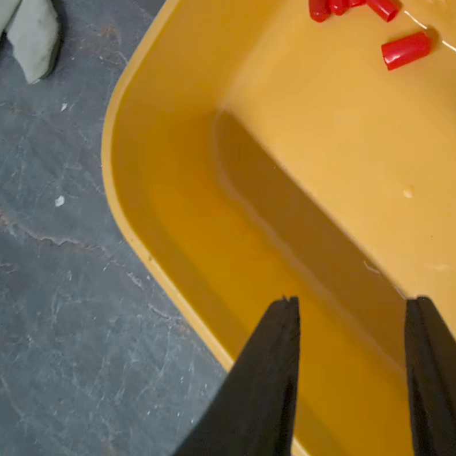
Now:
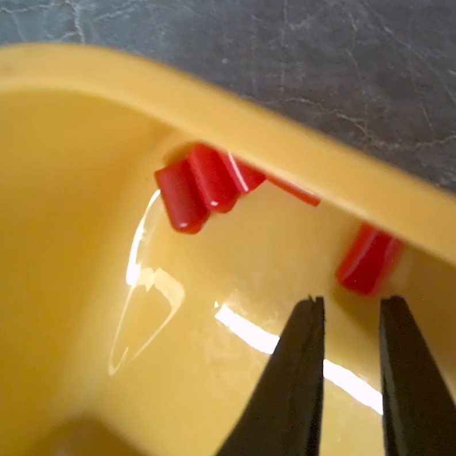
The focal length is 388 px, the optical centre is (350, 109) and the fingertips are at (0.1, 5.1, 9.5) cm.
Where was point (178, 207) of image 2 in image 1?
[317, 3]
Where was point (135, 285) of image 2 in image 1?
[278, 49]
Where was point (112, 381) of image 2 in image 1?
[253, 95]
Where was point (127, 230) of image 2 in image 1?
[284, 13]
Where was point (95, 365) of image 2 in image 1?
[247, 83]
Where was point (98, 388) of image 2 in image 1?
[240, 99]
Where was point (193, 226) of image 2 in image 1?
[321, 16]
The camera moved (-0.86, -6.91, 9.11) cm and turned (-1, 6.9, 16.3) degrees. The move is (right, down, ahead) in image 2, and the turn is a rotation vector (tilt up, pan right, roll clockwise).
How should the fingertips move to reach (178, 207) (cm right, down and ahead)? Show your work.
Same point in image 1: (317, 3)
Lens distortion: small, but non-square pixels can throw off triangulation
Depth by eye ~ 10.5 cm
Right of the camera ~ -4.7 cm
Down from the camera ~ 2.5 cm
From the fingertips = (right, down, depth) - fingertips = (-4.7, 2.5, 10.5) - (0.1, 5.1, 9.5) = (-4.8, -2.6, 1.0) cm
Between the fingers? no
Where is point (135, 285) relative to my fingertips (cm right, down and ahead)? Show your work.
Same point in image 1: (278, 49)
Lens distortion: small, but non-square pixels can throw off triangulation
Depth by eye ~ 11.6 cm
Right of the camera ~ -6.4 cm
Down from the camera ~ 4.9 cm
From the fingertips = (right, down, depth) - fingertips = (-6.4, 4.9, 11.6) - (0.1, 5.1, 9.5) = (-6.5, -0.2, 2.1) cm
Between the fingers? no
